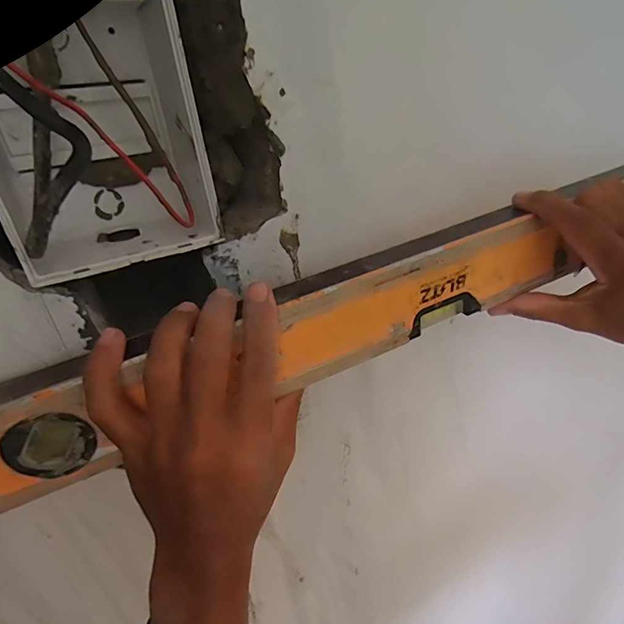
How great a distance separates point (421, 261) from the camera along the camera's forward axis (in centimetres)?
26.4

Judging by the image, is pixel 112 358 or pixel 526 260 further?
pixel 526 260

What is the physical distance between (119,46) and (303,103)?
0.342 feet

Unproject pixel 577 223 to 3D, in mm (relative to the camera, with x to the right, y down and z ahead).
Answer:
(165, -55, 257)

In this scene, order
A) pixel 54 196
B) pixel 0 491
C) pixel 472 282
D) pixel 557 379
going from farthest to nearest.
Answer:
pixel 557 379 > pixel 472 282 > pixel 0 491 > pixel 54 196

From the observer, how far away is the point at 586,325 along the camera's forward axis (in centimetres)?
28.6

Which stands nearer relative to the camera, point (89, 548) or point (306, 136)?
point (306, 136)

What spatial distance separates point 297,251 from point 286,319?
0.060 meters

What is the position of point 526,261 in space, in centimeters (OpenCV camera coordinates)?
(15.4, -3.5, 29.8)

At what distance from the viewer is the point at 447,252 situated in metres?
0.268

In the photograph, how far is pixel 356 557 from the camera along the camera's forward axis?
0.459 metres

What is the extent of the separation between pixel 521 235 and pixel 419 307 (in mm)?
84

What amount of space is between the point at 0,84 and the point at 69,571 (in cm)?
30.2

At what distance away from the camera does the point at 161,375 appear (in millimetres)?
209

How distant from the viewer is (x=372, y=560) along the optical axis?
469mm

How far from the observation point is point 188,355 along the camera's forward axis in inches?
8.45

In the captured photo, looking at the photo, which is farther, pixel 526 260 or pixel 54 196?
pixel 526 260

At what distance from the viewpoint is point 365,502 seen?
0.428 metres

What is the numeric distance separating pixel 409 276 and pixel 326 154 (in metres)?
0.092

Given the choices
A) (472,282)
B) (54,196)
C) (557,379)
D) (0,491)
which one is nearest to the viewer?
(54,196)

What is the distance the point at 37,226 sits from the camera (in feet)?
0.664

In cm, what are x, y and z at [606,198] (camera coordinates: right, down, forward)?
(18.8, -7.2, 26.5)

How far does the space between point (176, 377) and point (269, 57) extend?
0.571ft
